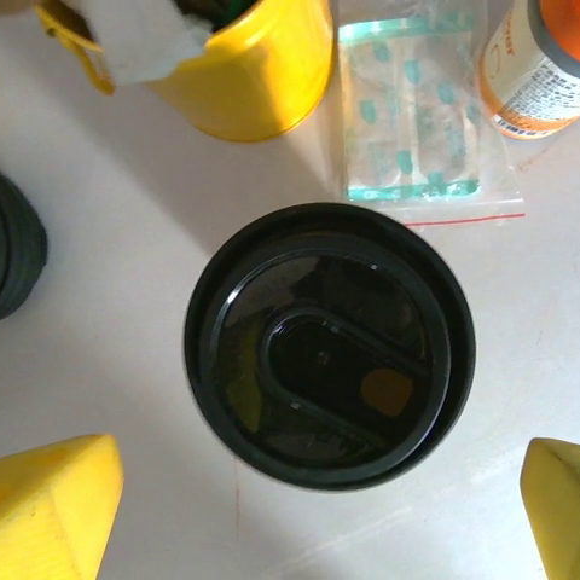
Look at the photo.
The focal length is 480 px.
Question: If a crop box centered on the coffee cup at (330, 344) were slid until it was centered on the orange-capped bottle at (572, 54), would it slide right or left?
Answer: right

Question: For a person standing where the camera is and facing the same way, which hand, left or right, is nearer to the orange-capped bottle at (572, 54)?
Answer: right

